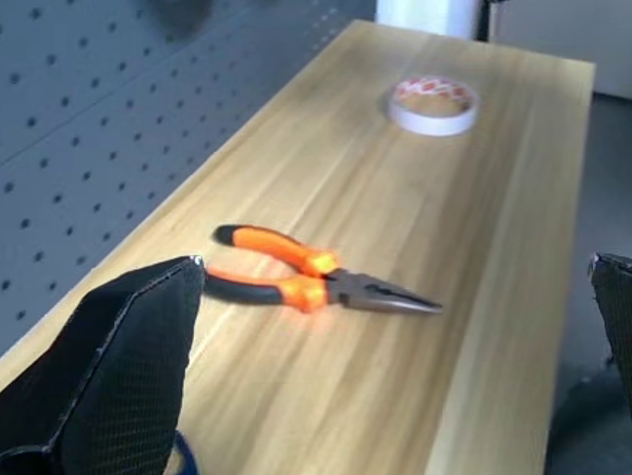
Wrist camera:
1. In this image, is the spot at pixel (x=370, y=86) over 30 cm away from the camera? Return a boolean.
True
2. Find the light wood plank tabletop. Give the pixel, then the depth in cm.
(x=490, y=206), 41.4 cm
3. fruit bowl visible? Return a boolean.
False
4. From this vantage point, how far off is the spot at pixel (x=175, y=217)? (Unit: cm) Number only.
40.1
5. Do you have the dark grey pegboard in sight? Return a boolean.
True
